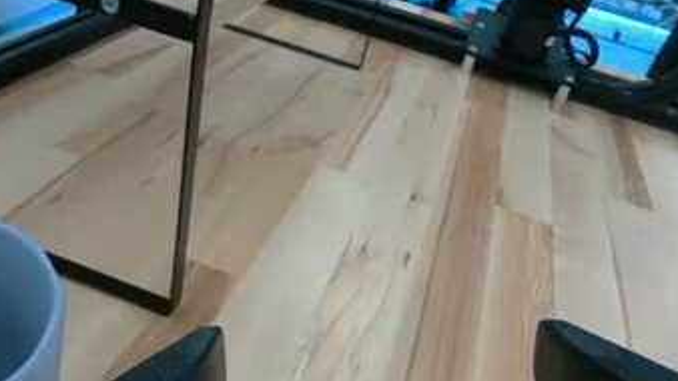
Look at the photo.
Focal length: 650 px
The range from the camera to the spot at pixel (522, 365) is 0.343m.
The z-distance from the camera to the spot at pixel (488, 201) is 0.491m.
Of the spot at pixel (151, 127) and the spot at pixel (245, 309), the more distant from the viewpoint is the spot at pixel (151, 127).
